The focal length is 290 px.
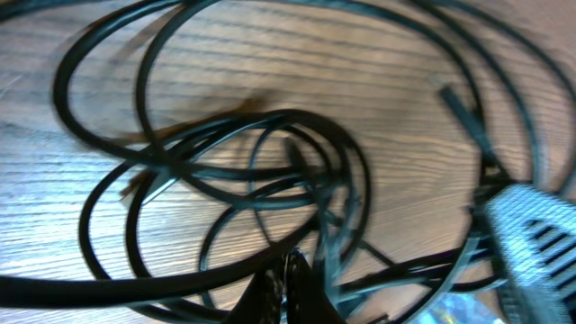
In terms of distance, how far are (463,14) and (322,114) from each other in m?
0.129

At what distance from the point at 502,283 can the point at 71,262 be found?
0.207 m

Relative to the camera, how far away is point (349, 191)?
0.808 ft

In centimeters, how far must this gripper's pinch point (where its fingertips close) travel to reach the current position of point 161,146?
9.0

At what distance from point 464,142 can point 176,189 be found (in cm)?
30.3

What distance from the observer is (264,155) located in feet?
0.599

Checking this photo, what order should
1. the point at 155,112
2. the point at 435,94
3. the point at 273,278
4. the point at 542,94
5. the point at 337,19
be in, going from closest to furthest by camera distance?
the point at 273,278, the point at 155,112, the point at 337,19, the point at 435,94, the point at 542,94

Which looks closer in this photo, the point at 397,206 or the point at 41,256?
the point at 41,256

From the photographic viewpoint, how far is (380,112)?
8.58 inches

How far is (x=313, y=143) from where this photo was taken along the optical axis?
0.198m

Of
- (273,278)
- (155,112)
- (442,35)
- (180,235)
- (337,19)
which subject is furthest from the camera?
(442,35)

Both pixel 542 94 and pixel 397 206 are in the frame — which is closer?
pixel 397 206

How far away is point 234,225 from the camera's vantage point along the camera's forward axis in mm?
204

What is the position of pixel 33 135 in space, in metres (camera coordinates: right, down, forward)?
(-0.102, -0.011, 0.115)

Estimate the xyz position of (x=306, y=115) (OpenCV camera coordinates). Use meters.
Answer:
(0.011, -0.029, 0.183)

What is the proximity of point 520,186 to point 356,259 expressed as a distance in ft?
0.831

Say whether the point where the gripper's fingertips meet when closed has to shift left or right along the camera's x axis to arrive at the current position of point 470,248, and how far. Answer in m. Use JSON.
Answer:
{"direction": "right", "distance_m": 0.080}

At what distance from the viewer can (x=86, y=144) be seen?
0.127 meters

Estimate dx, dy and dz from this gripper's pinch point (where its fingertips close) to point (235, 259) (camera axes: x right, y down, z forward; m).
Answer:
(-0.040, 0.041, 0.128)

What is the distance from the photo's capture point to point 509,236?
109mm

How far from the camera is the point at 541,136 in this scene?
0.447 metres

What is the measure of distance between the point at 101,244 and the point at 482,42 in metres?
0.308

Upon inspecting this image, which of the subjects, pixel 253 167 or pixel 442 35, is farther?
pixel 442 35

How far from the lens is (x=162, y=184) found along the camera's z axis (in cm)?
15.7

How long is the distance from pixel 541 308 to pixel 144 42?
0.183m

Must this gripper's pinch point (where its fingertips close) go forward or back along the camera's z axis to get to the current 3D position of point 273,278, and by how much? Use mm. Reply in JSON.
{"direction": "back", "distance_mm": 23}

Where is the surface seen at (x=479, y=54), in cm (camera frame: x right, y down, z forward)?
(16.0, -9.1, 24.4)
